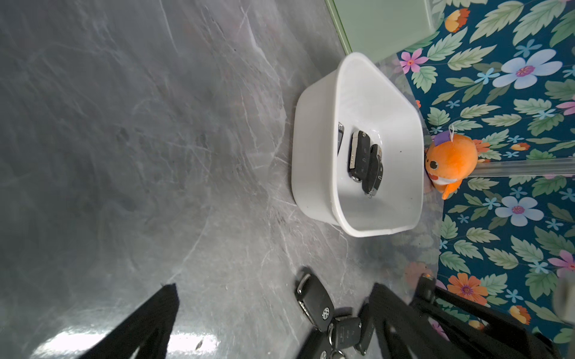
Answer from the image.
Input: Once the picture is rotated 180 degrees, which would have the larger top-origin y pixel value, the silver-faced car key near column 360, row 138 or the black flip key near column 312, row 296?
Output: The silver-faced car key.
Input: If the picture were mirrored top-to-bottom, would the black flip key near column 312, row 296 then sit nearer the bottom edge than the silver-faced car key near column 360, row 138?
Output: No.
